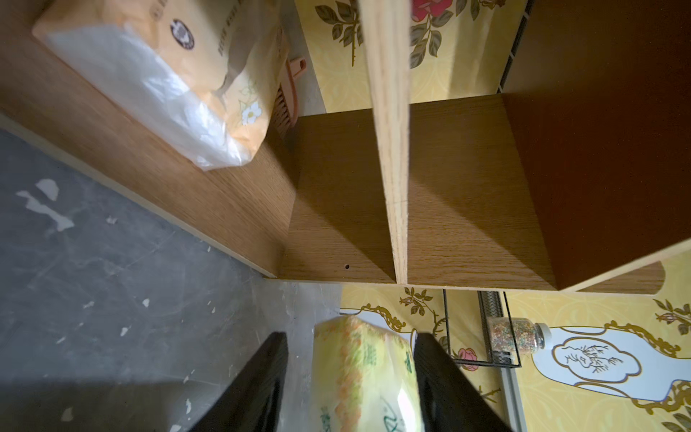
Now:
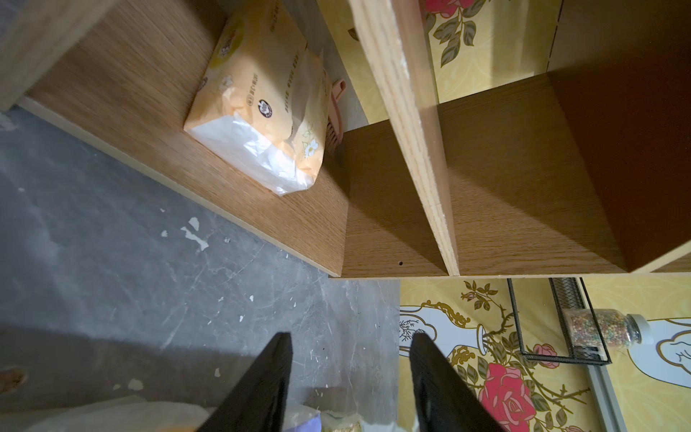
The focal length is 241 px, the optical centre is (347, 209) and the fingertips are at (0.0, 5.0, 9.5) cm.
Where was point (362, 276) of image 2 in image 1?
[303, 278]
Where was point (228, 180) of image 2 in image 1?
[117, 133]
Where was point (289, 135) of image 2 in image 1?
[220, 86]
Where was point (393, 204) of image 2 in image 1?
[346, 202]
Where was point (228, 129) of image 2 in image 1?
[113, 47]
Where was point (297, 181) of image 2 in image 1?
[228, 153]
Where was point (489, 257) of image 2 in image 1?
[437, 266]
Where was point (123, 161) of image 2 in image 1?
out of view
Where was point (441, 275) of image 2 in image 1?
[388, 282]
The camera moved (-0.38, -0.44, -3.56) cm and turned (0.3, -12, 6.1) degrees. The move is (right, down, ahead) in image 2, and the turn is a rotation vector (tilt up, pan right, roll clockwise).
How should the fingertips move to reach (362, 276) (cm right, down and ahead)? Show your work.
Same point in image 1: (303, 278)
Lens distortion: small
With the camera's turn undone = (303, 278) rotated by (-0.3, 12, -6.1) degrees = (361, 280)
Parallax in y = 280 - 276 = 4 px, too small to triangulate
Estimated depth ≈ 32.3 cm
Right of the camera ≈ 2.1 cm
Down from the camera ≈ 8.4 cm
Offset = (right, down, depth) - fingertips = (2.1, 8.4, 32.3) - (0.0, 5.0, 9.5) = (2.1, 3.4, 22.8) cm
Would the fingertips close on that exact spot? no
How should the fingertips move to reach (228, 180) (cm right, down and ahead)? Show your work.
Same point in image 1: (117, 133)
Lens distortion: small
With the camera's turn undone = (117, 133) rotated by (-0.3, 12, -6.1) degrees = (193, 164)
Parallax in x = 193 - 228 = -35 px
Pixels from centre = 193 - 347 = -154 px
Depth = (focal length · move right - pixels from centre · move ahead) / parallax = (241 · (-0.38) - (-154) · (-3.56)) / (-35) = (-91.58 - 548.24) / (-35) = -639.82 / (-35) = 18.3 cm
Right of the camera ≈ -9.0 cm
Down from the camera ≈ -2.0 cm
Offset = (right, down, depth) - fingertips = (-9.0, -2.0, 18.3) - (0.0, 5.0, 9.5) = (-9.0, -7.0, 8.8) cm
Would the fingertips close on that exact spot? no
